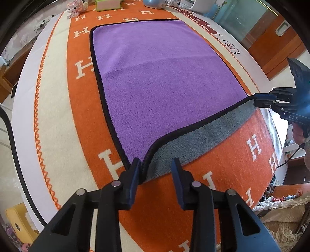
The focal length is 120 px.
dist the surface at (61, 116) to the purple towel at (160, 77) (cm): 16.0
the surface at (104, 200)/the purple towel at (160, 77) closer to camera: surface at (104, 200)
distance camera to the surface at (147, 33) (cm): 20.4
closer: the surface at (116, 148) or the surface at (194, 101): surface at (116, 148)
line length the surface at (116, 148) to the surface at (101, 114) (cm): 4.9
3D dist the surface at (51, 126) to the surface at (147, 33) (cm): 26.8
